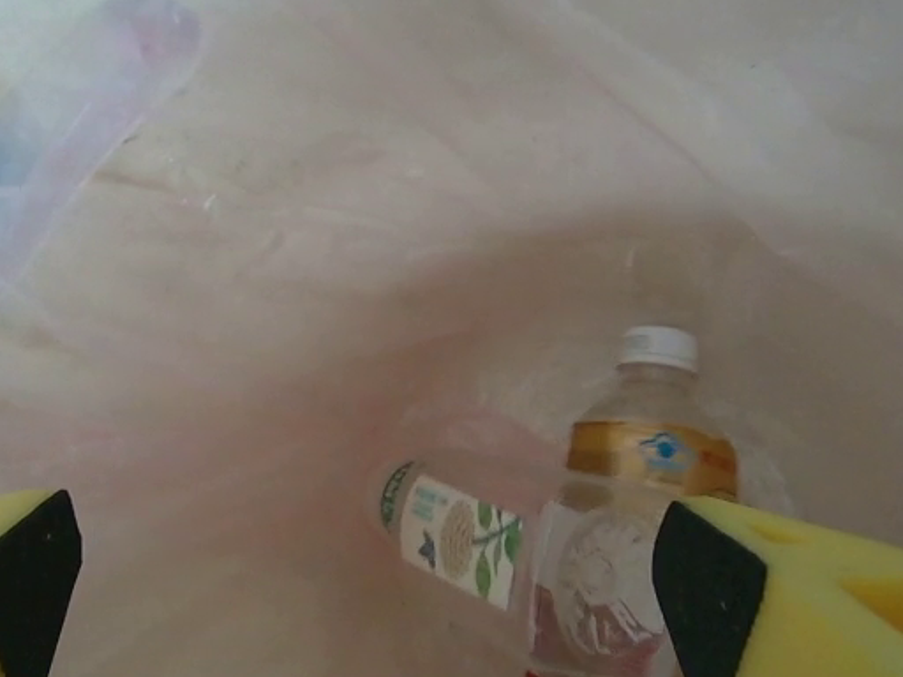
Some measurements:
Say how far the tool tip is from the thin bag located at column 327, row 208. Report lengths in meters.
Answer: about 0.131 meters
